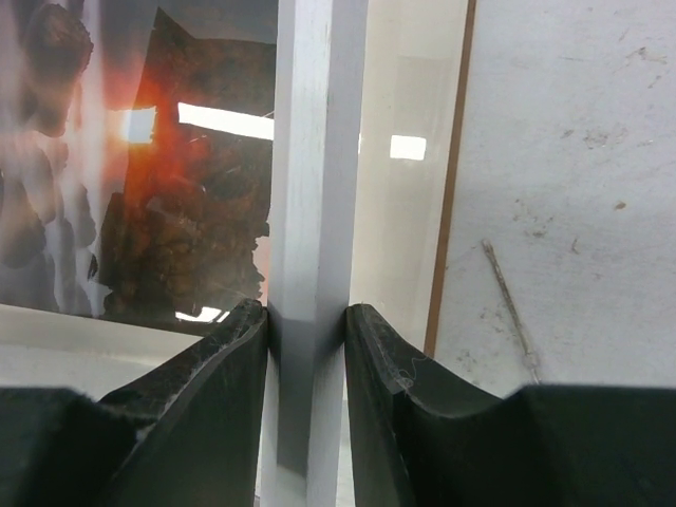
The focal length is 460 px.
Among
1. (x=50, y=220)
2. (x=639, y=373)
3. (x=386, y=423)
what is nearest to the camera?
(x=386, y=423)

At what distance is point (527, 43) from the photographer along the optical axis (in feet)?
0.763

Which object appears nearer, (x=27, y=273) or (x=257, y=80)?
(x=257, y=80)

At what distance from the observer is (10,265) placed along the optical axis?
0.970 feet

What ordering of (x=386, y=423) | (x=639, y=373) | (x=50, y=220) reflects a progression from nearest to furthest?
(x=386, y=423) → (x=639, y=373) → (x=50, y=220)

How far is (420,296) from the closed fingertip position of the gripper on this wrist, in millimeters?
124

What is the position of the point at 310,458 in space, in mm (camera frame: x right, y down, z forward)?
(-8, 61, 135)

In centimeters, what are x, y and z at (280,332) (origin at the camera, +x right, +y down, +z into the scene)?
(-1.7, 2.3, 13.2)

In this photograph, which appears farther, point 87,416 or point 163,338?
point 163,338

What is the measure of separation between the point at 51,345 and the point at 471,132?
29.9 cm

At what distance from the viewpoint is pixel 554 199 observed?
242mm

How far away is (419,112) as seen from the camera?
245 mm

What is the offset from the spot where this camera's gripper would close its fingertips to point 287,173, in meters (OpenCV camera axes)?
(-0.004, -0.040, -0.020)

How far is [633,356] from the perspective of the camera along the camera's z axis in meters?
0.248

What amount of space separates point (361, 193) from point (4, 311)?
0.257m

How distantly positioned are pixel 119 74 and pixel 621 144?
27.7 centimetres

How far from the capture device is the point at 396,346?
0.100 m

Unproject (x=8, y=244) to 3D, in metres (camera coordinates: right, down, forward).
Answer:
(-0.220, -0.006, 0.293)

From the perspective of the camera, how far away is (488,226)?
0.249 m

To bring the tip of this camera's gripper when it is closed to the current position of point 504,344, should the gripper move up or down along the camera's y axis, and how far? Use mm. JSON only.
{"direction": "down", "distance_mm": 32}

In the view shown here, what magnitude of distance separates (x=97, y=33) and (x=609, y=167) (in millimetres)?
294

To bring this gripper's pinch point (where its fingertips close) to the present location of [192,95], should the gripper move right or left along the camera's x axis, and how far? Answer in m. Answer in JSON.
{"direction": "left", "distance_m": 0.073}

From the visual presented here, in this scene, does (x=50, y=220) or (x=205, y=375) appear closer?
(x=205, y=375)

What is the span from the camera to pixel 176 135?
264 millimetres

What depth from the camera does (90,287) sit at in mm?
288

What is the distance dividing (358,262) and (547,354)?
0.114 meters

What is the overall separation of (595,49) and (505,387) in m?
0.181
